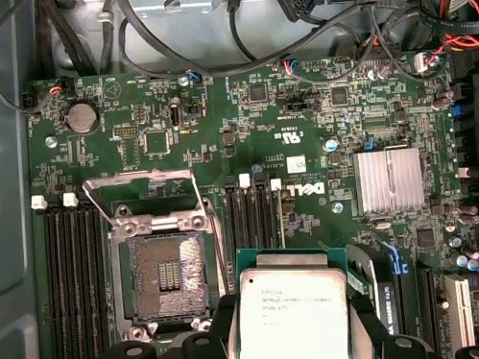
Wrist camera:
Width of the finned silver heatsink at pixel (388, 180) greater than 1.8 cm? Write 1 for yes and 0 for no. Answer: 1
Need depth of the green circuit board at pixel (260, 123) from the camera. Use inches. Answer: 10.6 in
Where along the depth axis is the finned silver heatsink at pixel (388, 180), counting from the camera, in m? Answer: 0.263 m
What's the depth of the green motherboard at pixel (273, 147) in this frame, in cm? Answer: 26.9 cm
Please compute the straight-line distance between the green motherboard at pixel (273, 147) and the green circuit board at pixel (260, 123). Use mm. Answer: 19 mm
